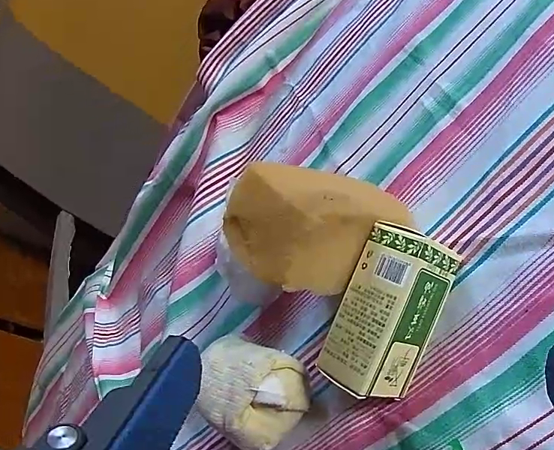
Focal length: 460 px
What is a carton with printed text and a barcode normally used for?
It is normally used to package and protect a product for sale.
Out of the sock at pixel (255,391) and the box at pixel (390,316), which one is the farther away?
the sock
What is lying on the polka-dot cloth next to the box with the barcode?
The cloth is striped, not polka-dot, and a tan spongy block lies on it next to the box.
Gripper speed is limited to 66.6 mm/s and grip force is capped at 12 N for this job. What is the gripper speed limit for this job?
The gripper speed limit is 66.6 mm/s.
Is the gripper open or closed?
The gripper is open, with its jaws wide apart.
